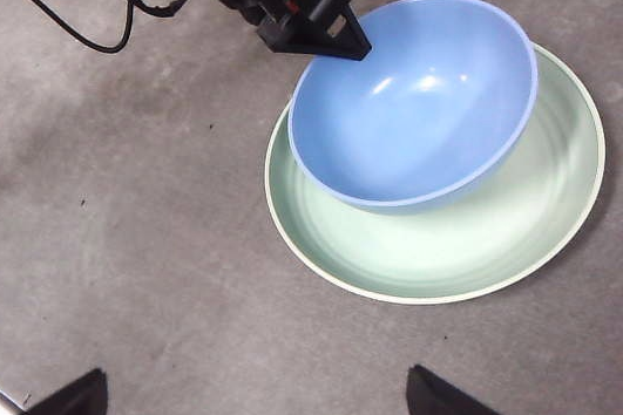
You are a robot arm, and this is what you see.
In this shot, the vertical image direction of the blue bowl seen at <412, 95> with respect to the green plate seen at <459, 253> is up.
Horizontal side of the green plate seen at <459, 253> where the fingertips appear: left
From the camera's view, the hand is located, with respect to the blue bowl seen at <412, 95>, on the left.
